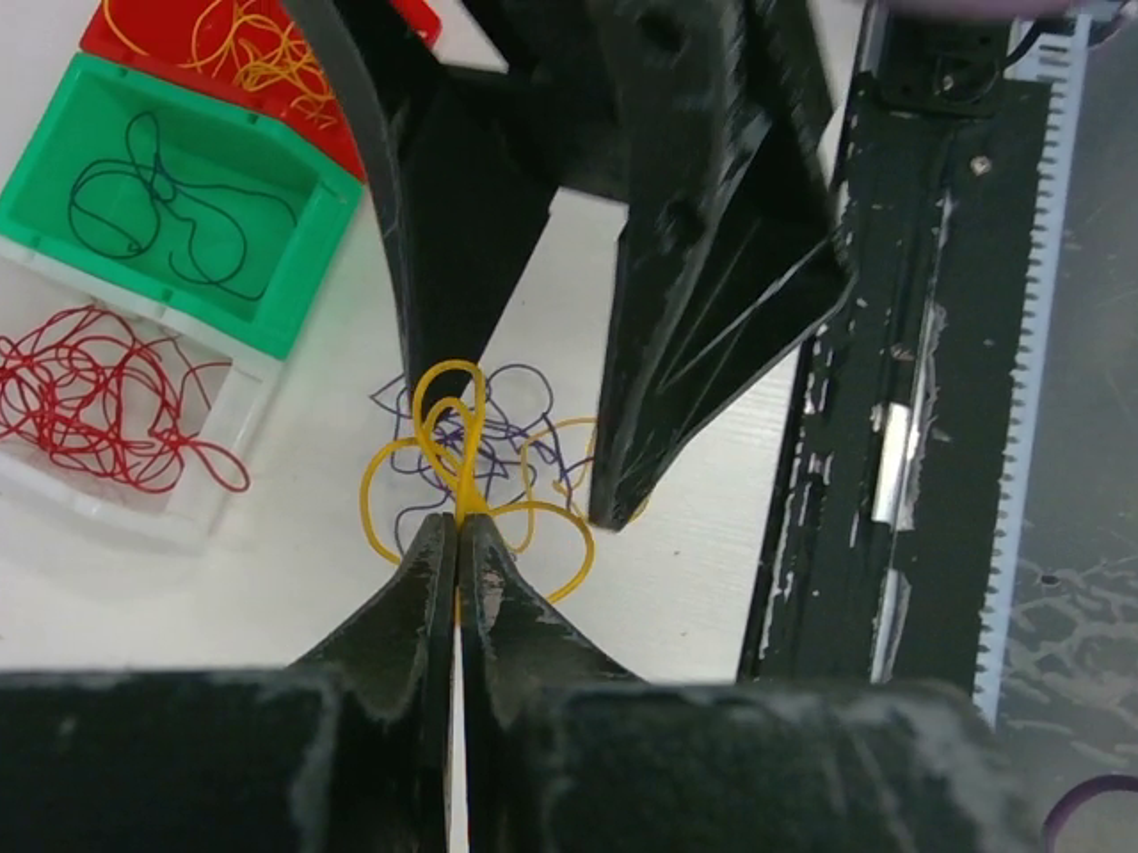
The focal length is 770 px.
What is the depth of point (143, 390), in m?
0.49
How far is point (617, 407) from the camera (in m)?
0.16
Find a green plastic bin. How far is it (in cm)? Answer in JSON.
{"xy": [171, 194], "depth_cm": 51.0}
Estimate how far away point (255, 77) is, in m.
0.46
